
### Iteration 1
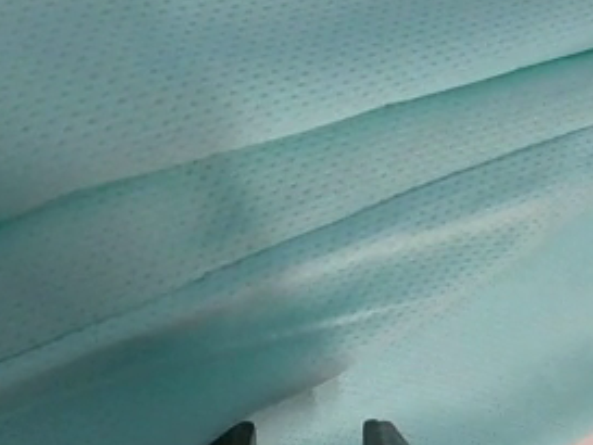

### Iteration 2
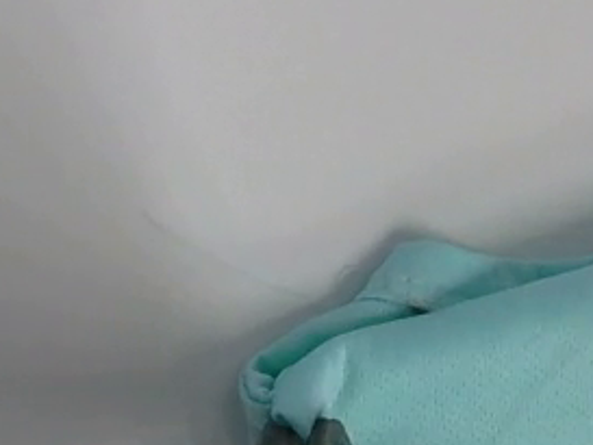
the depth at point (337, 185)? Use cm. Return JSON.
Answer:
{"answer_cm": 16.1}
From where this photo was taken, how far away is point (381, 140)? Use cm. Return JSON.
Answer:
{"answer_cm": 16.6}
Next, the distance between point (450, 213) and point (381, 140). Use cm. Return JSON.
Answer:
{"answer_cm": 2.3}
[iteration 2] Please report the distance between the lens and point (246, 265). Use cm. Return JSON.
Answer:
{"answer_cm": 15.1}
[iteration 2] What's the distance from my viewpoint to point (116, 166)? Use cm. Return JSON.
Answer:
{"answer_cm": 13.9}
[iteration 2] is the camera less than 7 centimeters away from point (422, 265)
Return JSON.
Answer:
{"answer": false}
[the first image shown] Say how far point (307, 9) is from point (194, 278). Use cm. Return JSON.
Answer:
{"answer_cm": 3.9}
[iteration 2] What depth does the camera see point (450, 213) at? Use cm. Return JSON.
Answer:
{"answer_cm": 17.5}
